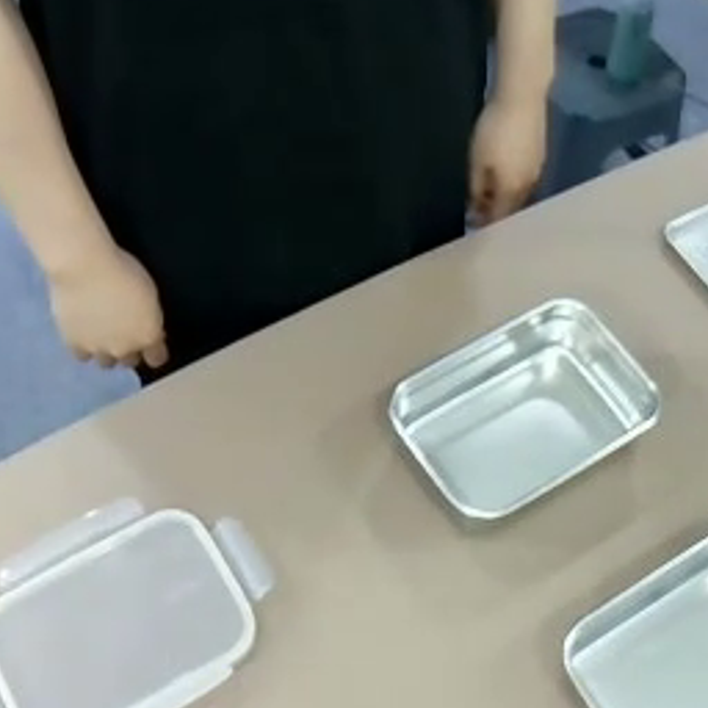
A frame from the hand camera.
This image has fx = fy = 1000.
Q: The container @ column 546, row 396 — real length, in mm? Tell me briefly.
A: In real life, the container @ column 546, row 396 is about 178 millimeters long.
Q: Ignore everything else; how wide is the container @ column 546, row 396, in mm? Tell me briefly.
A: The container @ column 546, row 396 has a width of 127 millimeters.
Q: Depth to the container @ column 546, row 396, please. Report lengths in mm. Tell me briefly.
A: From the viewpoint of this photo, the container @ column 546, row 396 is 792 millimeters away.
